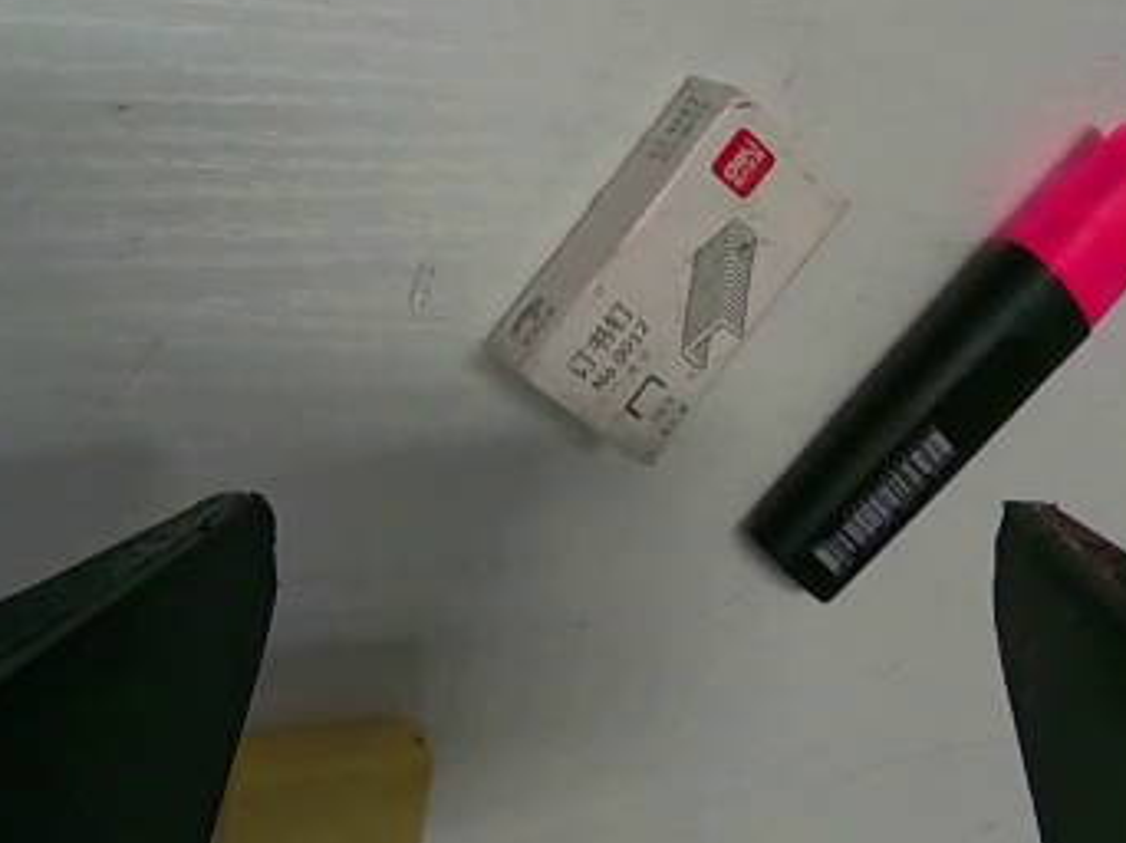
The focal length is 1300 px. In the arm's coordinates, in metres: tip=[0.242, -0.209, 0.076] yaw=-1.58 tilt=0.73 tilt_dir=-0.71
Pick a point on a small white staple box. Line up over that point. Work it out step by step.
Small white staple box: at (709, 218)
Going straight down, the gripper lands at: (435, 366)
Offset right in the picture ≈ 0.039 m
Offset up in the picture ≈ 0.022 m
Picture right, in the arm's axes = (cos(yaw), sin(yaw)) = (cos(-1.58), sin(-1.58)) = (-0.009, -1.000)
Picture up, in the arm's axes = (-sin(yaw), cos(yaw)) = (1.000, -0.009)
Move = offset right × picture right + offset up × picture up = 0.039 × (-0.009, -1.000) + 0.022 × (1.000, -0.009) = (0.022, -0.039) m
Goal = tip + move = (0.242, -0.209) + (0.022, -0.039) = (0.264, -0.248) m
Distance to move = √(0.022² + (-0.039)²) = 0.045 m
Lined up before the move (within 0.02 m)? 0.045 ≥ 0.02, so no
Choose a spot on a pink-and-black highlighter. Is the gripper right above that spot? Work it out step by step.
Pink-and-black highlighter: at (1111, 205)
Going straight down, the gripper lands at: (435, 366)
Offset right in the picture ≈ 0.125 m
Offset up in the picture ≈ 0.015 m
Picture right, in the arm's axes = (cos(yaw), sin(yaw)) = (cos(-1.58), sin(-1.58)) = (-0.009, -1.000)
Picture up, in the arm's axes = (-sin(yaw), cos(yaw)) = (1.000, -0.009)
Move = offset right × picture right + offset up × picture up = 0.125 × (-0.009, -1.000) + 0.015 × (1.000, -0.009) = (0.014, -0.125) m
Goal = tip + move = (0.242, -0.209) + (0.014, -0.125) = (0.256, -0.334) m
Distance to move = √(0.014² + (-0.125)²) = 0.126 m
Lined up (within 0.02 m)? 0.126 ≥ 0.02, so no
